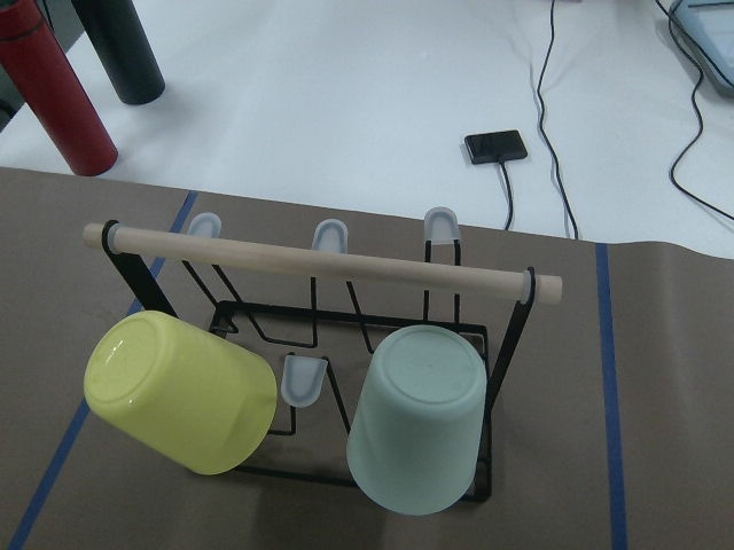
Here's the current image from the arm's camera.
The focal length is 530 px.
depth of point <638, 61>
81.0 centimetres
the depth at point <305, 336>?
44.6 centimetres
Tell me: point <647, 54> or point <274, 520>, which is nearer the camera?
point <274, 520>
What is the distance between the camera and point <629, 180>?
67.5 centimetres
What distance separates point <476, 209> from the camera?
65.5 centimetres
30 centimetres — is point <59, 463> closer than that to the camera?
no
what's the real distance point <629, 180> to point <274, 520>
57.9 centimetres
